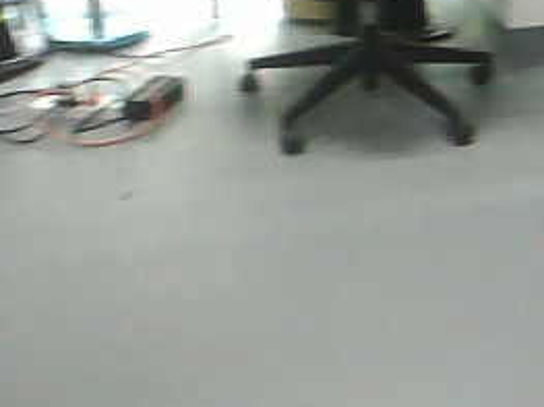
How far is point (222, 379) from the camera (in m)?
1.56
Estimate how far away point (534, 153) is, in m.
2.26
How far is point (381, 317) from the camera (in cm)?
170.7
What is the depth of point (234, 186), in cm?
215.4
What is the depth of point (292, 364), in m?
1.59
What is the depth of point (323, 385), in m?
1.54
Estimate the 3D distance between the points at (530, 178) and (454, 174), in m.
0.16
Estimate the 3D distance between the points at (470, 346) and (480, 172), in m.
0.63
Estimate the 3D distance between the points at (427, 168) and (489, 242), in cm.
35.4
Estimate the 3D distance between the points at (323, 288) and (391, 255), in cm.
17.0
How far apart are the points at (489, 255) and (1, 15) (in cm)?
163.7
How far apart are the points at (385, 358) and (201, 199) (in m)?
0.66
